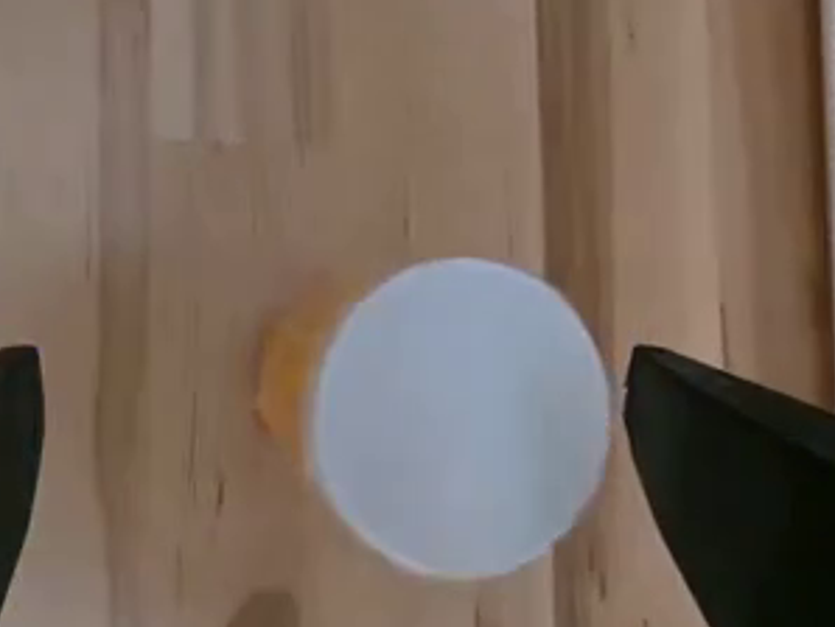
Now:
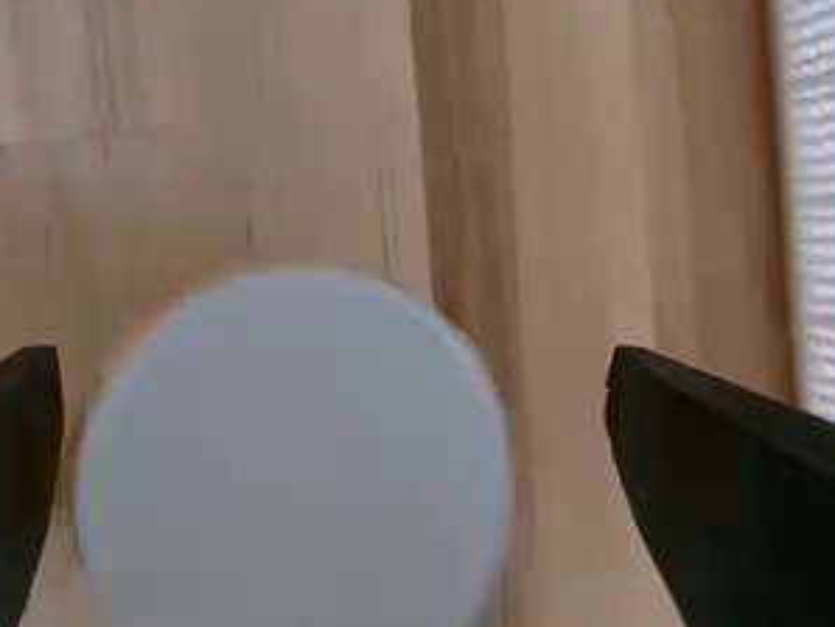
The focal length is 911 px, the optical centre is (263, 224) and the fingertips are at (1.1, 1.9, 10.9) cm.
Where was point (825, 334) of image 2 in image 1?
out of view
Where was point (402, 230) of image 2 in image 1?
[523, 237]
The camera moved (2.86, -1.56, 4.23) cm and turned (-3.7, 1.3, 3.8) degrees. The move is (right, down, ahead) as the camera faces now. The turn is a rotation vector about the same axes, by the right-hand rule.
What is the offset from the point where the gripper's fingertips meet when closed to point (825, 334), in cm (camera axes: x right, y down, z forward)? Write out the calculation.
In image 1: out of view, so can't triangulate
Depth ≈ 16.3 cm
Right of the camera = (x − centre x) × depth / focal length = (825 − 263) × 16.3 / 911 = 10.1 cm
Down from the camera = (y − centre y) × depth / focal length = (334 − 224) × 16.3 / 911 = 2.0 cm
Offset = (right, down, depth) − fingertips = (10.1, 2.0, 16.3) − (1.1, 1.9, 10.9) = (9.0, 0.1, 5.4) cm
Would closing now pinch that exact spot? no
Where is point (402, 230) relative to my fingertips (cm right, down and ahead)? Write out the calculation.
In image 1: (523, 237)
Lens distortion: small
Corrected for the turn = (523, 237) rotated by (3.7, -1.3, -3.8) degrees = (500, 162)
Parallax in x = 500 − 402 = 98 px
Pixels from centre = 500 − 263 = 237 px
Depth = (focal length × move right − pixels from centre × move ahead) / parallax = (911 × 2.86 − 237 × 4.23) / 98 = (2605.46 − 1002.51) / 98 = 1602.95 / 98 = 16.4 cm
Right of the camera = (x − centre x) × depth / focal length = (402 − 263) × 16.4 / 911 = 2.5 cm
Down from the camera = (y − centre y) × depth / focal length = (230 − 224) × 16.4 / 911 = 0.1 cm
Offset = (right, down, depth) − fingertips = (2.5, 0.1, 16.4) − (1.1, 1.9, 10.9) = (1.4, -1.8, 5.5) cm
Would closing now pinch that exact spot? no
